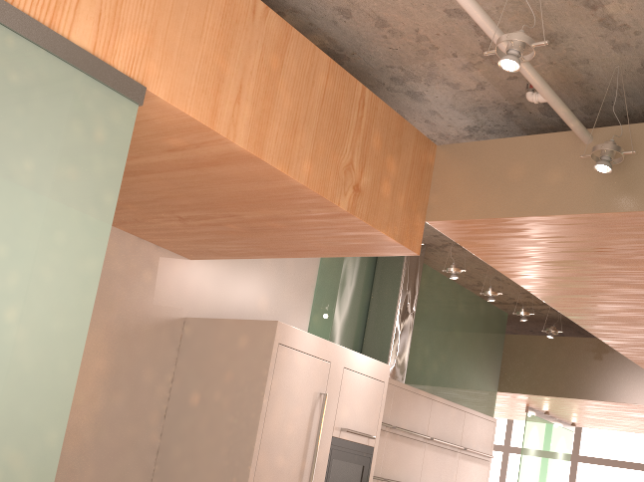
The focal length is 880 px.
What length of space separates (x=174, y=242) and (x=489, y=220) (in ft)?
5.79

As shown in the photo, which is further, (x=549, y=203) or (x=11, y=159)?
(x=549, y=203)

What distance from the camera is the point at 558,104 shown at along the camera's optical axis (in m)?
3.69

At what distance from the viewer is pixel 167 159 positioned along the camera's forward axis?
3583mm

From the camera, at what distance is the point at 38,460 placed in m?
2.54

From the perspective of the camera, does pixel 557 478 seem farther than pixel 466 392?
Yes

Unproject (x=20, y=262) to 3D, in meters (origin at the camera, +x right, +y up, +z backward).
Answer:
(-0.88, -0.06, -2.52)

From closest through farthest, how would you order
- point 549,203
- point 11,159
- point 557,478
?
1. point 11,159
2. point 549,203
3. point 557,478

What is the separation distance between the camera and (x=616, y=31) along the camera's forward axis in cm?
362

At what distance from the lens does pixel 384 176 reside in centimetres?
408

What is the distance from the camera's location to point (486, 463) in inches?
293

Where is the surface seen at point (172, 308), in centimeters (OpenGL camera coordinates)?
(-88, -40, -513)

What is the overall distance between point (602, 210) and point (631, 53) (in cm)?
65

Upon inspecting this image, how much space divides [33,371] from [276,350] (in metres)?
2.31

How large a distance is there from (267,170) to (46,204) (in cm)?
110

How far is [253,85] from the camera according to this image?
3372 mm

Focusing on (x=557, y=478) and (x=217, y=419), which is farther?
(x=557, y=478)

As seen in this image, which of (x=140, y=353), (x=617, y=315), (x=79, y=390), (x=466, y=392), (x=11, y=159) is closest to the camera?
(x=11, y=159)

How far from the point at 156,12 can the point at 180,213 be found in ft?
4.85

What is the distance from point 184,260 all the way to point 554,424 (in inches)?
231

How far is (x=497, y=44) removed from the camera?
9.97 feet

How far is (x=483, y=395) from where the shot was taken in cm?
822

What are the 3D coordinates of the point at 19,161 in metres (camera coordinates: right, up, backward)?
(-0.88, 0.23, -2.53)
